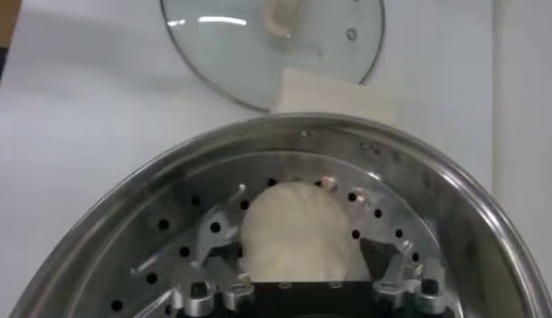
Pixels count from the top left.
Q1. Tell which is farther away: the perforated tray seen at (x=156, y=285) or point (x=34, y=81).
A1. Point (x=34, y=81).

Q2. How far is point (x=470, y=24) from where the picture was taken? No need to be exact. Write numbers in words.
A2. Twenty inches.

Q3. Would point (x=201, y=227) be more than 20 inches from the camera in this shot? (Y/N)
A3. N.

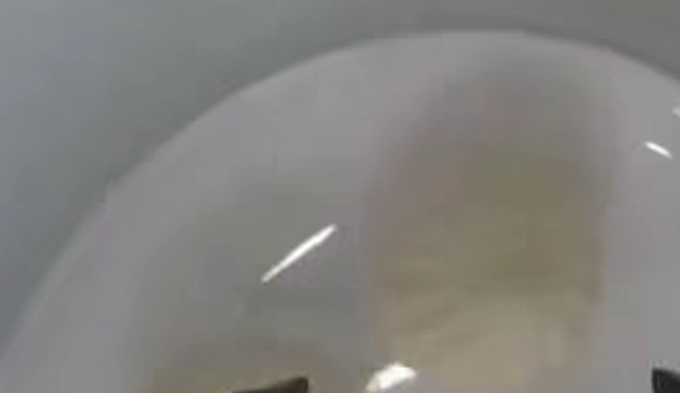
Q4. How far is the baozi seen at (x=493, y=265) from where the picture was taken? No need to be exact. Write numbers in words.
A4. Eleven inches.

Q5. Would point (x=422, y=337) be more than 20 inches from the camera in this shot? (Y/N)
A5. N.

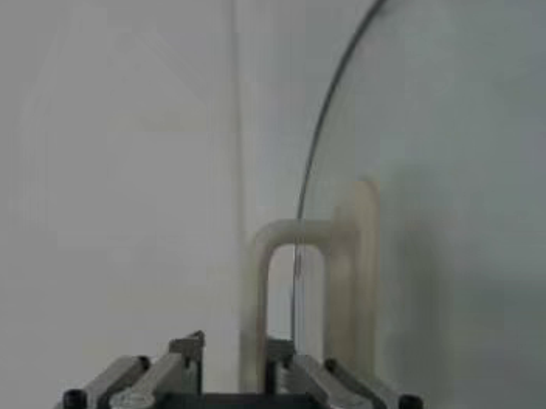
Q6. How far is point (x=47, y=87) from where the picture was taken? No need to be exact. Write numbers in words.
A6. Nineteen inches.

Q7. Would point (x=379, y=130) be more than 4.6 inches from the camera in this shot? (Y/N)
A7. Y.

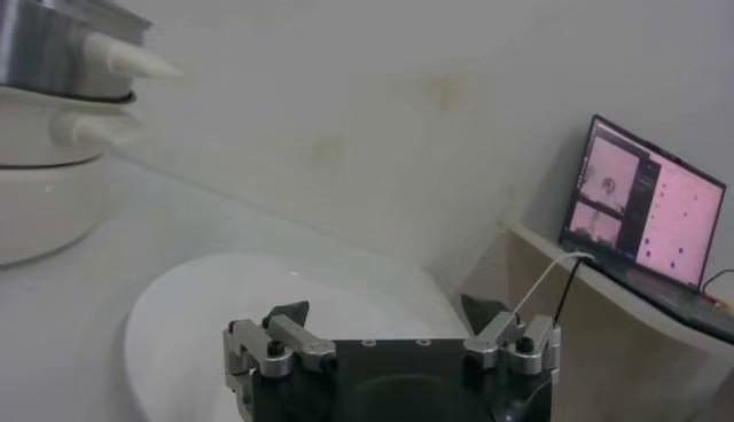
Q8. How far is point (x=639, y=127) from where the picture was taken? No need to be exact. Write numbers in words.
A8. Thirty inches.

Q9. Would point (x=185, y=150) be more than 50 inches from the camera in this shot? (Y/N)
A9. N.

